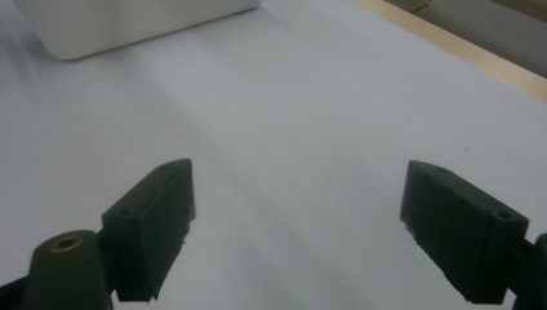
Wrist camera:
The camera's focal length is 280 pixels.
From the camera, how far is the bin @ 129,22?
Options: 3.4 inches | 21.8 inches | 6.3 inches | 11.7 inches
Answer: 11.7 inches
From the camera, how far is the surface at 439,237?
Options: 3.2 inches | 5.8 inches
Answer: 3.2 inches
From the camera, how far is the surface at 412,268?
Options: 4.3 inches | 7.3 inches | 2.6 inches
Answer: 7.3 inches
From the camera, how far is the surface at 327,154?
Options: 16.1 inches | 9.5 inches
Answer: 9.5 inches
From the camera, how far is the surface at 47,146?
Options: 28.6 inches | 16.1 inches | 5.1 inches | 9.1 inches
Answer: 9.1 inches
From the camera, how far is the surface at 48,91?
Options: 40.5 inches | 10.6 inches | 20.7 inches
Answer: 10.6 inches
